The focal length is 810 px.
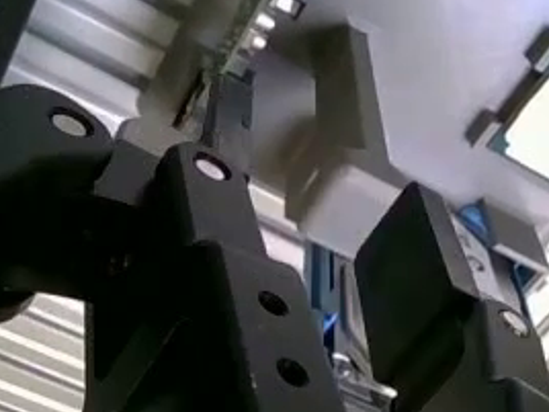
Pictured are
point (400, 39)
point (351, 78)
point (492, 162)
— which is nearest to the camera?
point (351, 78)

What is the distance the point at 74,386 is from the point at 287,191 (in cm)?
19.8

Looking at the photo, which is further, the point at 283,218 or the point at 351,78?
the point at 283,218

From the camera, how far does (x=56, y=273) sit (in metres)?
0.112

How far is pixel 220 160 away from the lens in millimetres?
119

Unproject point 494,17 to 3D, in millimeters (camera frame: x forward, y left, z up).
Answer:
(352, -97, 83)

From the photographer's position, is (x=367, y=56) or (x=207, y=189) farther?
(x=367, y=56)

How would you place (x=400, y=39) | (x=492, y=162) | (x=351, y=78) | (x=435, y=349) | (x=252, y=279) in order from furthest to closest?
(x=492, y=162)
(x=400, y=39)
(x=351, y=78)
(x=435, y=349)
(x=252, y=279)

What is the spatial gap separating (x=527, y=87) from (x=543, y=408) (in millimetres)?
295

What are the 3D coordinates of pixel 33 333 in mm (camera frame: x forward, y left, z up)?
(465, 137, -72)

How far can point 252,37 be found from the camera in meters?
0.282

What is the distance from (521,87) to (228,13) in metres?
0.137

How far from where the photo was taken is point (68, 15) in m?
0.362

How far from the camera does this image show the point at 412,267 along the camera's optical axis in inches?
5.35

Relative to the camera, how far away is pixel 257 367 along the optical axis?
3.00 inches

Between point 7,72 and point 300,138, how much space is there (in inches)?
5.50

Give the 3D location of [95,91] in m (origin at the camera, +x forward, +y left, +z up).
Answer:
(0.383, 0.084, 0.054)

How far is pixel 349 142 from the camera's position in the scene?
0.268 meters

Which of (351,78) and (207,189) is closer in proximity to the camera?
(207,189)

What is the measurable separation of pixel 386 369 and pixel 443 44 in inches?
10.03

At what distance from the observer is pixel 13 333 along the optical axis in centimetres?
46.6

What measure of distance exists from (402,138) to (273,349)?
0.313 m

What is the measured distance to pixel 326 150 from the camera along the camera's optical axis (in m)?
0.274
